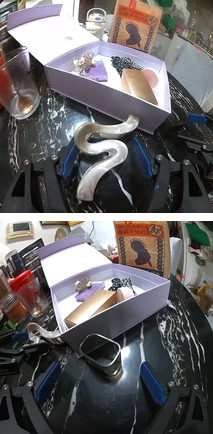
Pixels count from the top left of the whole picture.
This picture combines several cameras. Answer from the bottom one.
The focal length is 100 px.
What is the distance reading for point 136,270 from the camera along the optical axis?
0.234m

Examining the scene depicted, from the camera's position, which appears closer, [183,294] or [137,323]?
[137,323]

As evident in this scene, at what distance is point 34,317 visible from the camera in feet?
0.893

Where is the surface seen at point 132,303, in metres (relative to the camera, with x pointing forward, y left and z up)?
(0.141, -0.037, 0.034)

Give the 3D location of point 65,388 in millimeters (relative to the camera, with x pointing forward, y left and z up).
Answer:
(119, 59, -89)

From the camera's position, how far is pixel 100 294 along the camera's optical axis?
0.185m

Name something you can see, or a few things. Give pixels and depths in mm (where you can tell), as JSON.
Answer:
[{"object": "cream thermostat panel", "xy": [20, 229]}, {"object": "black marble table", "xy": [176, 352], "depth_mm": 127}, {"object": "round black marble counter", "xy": [159, 352], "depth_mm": 134}, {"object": "dark square cup", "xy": [102, 353], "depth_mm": 150}]

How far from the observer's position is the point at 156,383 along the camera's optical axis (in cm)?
7.0

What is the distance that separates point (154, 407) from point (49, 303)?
38.7 cm

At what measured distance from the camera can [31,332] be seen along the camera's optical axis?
0.161 metres

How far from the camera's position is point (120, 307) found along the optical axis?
133 mm

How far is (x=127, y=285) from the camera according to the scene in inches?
8.25

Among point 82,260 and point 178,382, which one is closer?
point 178,382

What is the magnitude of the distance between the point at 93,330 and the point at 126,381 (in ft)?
0.266

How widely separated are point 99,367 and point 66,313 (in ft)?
0.593

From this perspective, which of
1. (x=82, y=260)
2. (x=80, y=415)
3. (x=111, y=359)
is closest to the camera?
(x=80, y=415)

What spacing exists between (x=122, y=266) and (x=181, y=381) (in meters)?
0.317

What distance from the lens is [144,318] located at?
18.1cm
